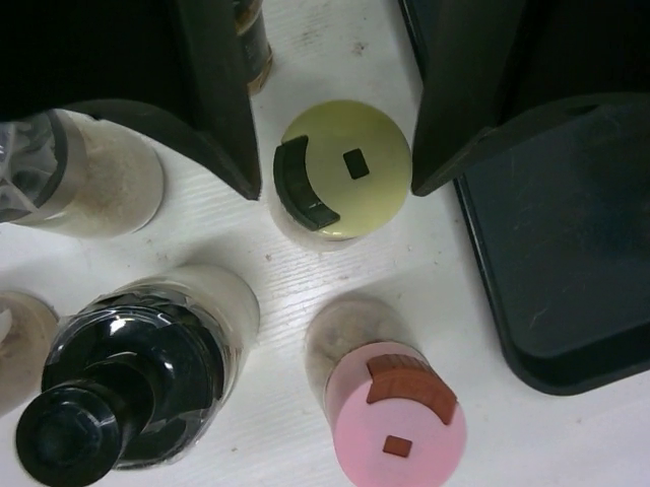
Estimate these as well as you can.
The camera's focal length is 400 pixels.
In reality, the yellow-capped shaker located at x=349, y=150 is 4.6 centimeters wide.
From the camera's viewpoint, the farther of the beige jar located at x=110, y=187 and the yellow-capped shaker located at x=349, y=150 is the beige jar.
